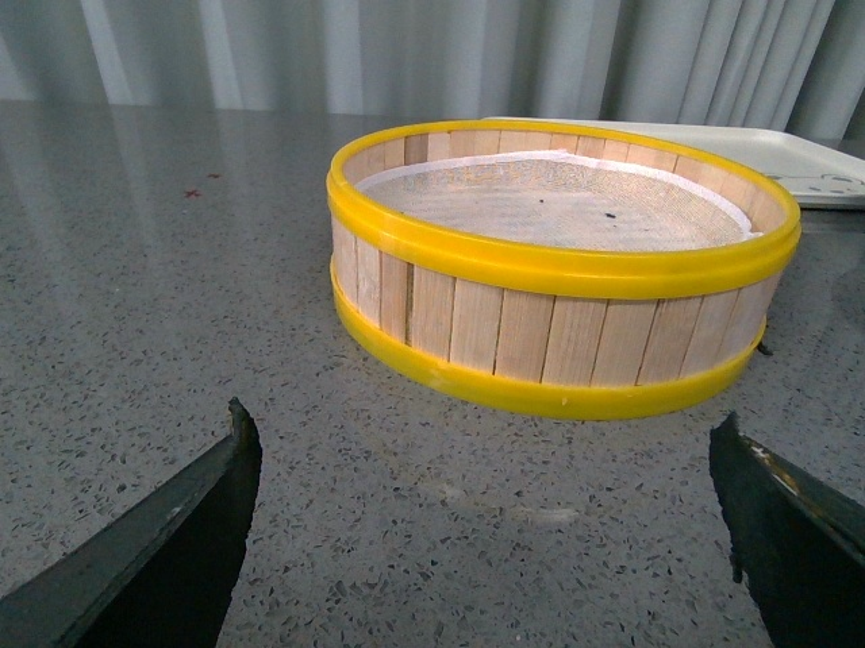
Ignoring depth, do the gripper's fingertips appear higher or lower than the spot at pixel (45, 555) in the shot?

higher

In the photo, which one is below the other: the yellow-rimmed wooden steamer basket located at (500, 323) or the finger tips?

the finger tips

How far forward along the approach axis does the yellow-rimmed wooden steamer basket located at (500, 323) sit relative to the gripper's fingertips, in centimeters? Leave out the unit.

8.7

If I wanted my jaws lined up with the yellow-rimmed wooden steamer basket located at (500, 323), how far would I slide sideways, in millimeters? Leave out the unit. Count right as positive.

15

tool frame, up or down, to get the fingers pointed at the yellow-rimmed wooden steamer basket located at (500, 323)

down

